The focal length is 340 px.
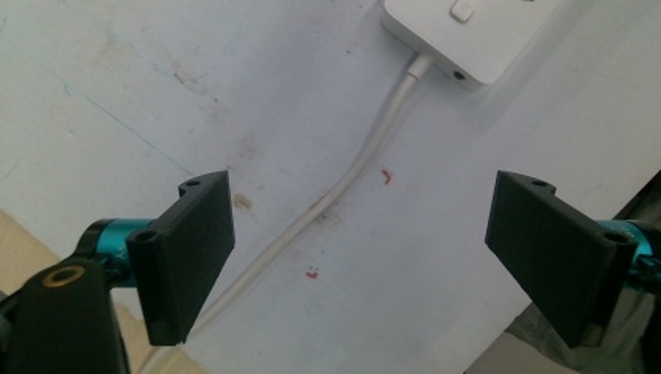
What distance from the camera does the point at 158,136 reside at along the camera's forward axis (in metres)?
0.26

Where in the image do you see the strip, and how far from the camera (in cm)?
[468,30], 20.3 cm

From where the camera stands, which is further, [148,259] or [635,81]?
[635,81]

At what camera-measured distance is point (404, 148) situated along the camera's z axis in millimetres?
245

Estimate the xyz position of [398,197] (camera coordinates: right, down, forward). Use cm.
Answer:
(5.0, 0.7, 25.1)

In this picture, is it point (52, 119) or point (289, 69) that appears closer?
point (289, 69)

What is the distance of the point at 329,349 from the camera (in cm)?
27.4

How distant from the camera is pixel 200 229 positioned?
0.282ft

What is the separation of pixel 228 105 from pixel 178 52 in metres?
0.05

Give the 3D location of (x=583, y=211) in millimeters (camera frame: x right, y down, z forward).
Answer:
(180, 17, 238)

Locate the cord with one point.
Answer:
[337, 189]

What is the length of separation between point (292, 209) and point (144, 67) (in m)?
0.16

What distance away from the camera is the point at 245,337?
0.28 meters

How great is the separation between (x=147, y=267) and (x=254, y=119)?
0.20 m

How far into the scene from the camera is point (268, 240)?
26.6 centimetres

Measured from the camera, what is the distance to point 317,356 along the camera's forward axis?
0.28 metres

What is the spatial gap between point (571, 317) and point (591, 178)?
0.685 feet

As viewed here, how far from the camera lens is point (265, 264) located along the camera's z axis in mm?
268
